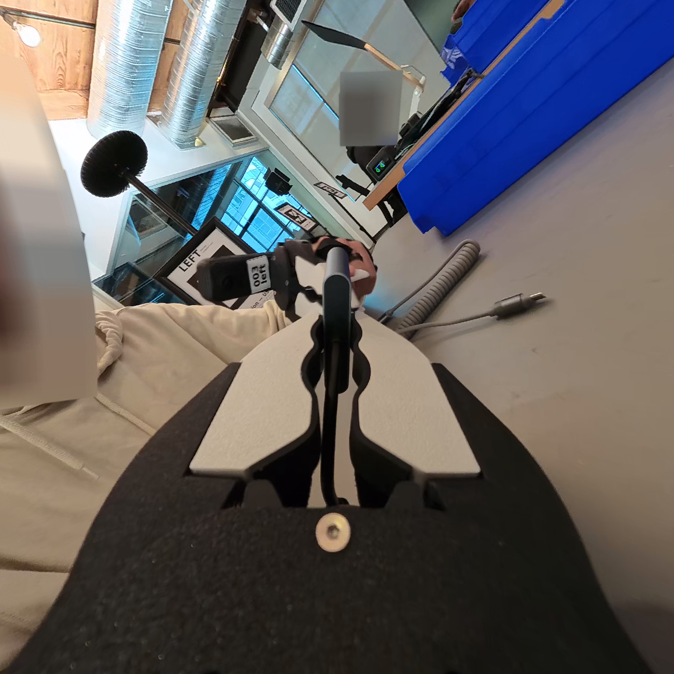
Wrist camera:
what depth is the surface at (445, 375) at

0.09 metres

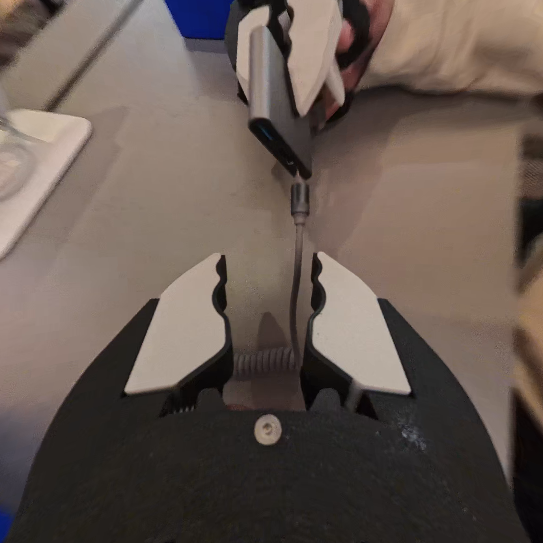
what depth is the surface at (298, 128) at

0.13 metres

